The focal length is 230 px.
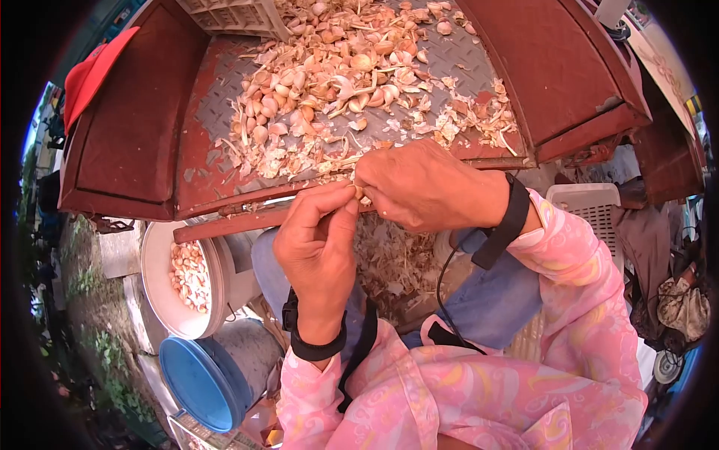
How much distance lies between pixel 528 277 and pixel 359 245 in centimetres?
48.5

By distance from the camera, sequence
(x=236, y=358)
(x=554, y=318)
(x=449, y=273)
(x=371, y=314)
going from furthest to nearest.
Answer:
(x=449, y=273)
(x=236, y=358)
(x=371, y=314)
(x=554, y=318)

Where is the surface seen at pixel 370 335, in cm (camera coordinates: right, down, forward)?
(0.3, 18.5, 37.6)

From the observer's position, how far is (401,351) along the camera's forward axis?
1.073ft

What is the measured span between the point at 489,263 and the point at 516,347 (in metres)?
0.627

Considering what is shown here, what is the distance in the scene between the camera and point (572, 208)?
623 millimetres

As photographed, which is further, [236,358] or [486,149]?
[236,358]

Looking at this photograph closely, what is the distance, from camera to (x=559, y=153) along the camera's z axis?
21.9cm

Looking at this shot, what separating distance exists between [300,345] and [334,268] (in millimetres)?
94

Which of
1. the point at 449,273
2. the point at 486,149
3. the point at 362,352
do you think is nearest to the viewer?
the point at 486,149

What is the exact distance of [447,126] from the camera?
294mm

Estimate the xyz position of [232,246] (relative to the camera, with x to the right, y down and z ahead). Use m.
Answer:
(-0.333, 0.042, 0.496)

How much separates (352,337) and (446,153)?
1.037ft

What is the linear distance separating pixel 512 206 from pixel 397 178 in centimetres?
9.8

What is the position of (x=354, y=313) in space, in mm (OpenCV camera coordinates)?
(-26, 148, 393)

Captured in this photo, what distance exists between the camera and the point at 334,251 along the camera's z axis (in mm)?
177

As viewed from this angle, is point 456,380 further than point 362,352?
No

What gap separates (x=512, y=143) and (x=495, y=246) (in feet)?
0.740

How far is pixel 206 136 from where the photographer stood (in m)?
0.314

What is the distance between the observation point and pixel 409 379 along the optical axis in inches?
8.80

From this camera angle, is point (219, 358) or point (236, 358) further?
point (236, 358)

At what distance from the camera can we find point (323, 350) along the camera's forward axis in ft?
0.652

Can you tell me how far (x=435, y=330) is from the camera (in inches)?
13.03
